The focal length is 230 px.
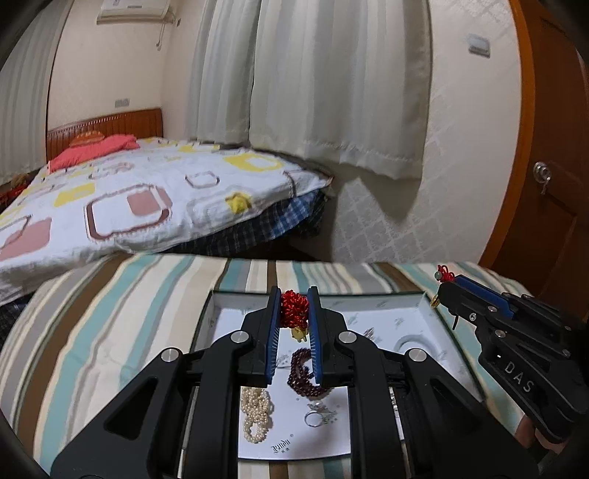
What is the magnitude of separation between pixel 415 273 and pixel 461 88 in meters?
0.673

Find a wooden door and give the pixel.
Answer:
(552, 184)

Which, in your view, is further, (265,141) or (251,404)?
(265,141)

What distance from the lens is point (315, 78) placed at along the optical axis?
0.705m

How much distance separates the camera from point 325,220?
1.075 metres

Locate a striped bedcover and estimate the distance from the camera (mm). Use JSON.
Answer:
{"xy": [110, 313], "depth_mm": 241}

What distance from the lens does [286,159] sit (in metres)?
1.028

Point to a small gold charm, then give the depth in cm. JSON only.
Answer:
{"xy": [299, 333], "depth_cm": 11.8}

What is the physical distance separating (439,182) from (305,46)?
736mm

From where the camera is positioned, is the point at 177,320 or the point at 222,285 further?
the point at 222,285

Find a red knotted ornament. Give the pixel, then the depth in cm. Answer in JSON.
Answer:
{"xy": [294, 309], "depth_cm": 11.6}

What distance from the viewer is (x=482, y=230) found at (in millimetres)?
618

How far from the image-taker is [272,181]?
77.8cm

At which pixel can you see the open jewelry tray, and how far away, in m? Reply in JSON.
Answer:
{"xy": [221, 313], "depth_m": 0.290}

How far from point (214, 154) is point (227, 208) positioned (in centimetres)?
55.6

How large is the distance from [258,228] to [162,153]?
88.3cm

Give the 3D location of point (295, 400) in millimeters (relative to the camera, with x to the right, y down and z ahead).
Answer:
(1, 171, 192)

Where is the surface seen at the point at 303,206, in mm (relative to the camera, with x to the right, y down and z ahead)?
(30, -111, 805)

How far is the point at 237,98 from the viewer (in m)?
1.029

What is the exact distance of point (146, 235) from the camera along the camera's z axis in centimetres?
46.3

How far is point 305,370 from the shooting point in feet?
0.726

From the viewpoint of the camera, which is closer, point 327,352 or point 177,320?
point 327,352

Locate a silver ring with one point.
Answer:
(313, 418)
